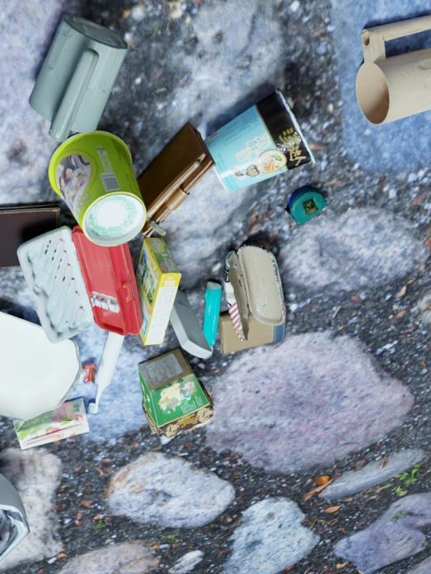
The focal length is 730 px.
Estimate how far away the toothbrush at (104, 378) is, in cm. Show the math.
Edges: (117, 333), (92, 413)
Real size across the line of sight ≈ 13.9 cm
Apparent size = sqrt((117 - 92)^2 + (413 - 333)^2) = 84 px
Distance from the camera = focal length * real size / apparent size = 730 * 13.9 / 84 = 120.8 cm
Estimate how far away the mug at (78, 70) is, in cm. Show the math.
Edges: (98, 24), (52, 138)
Real size across the line of sight ≈ 13.5 cm
Apparent size = sqrt((98 - 52)^2 + (138 - 24)^2) = 123 px
Distance from the camera = focal length * real size / apparent size = 730 * 13.5 / 123 = 80.1 cm
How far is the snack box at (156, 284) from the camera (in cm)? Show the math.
Edges: (158, 236), (158, 344)
Real size across the line of sight ≈ 16.0 cm
Apparent size = 344 - 236 = 108 px
Distance from the camera = focal length * real size / apparent size = 730 * 16.0 / 108 = 108.1 cm
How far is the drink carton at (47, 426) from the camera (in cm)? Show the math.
Edges: (15, 433), (86, 413)
Real size across the line of sight ≈ 12.5 cm
Apparent size = sqrt((86 - 15)^2 + (433 - 413)^2) = 74 px
Distance from the camera = focal length * real size / apparent size = 730 * 12.5 / 74 = 123.3 cm
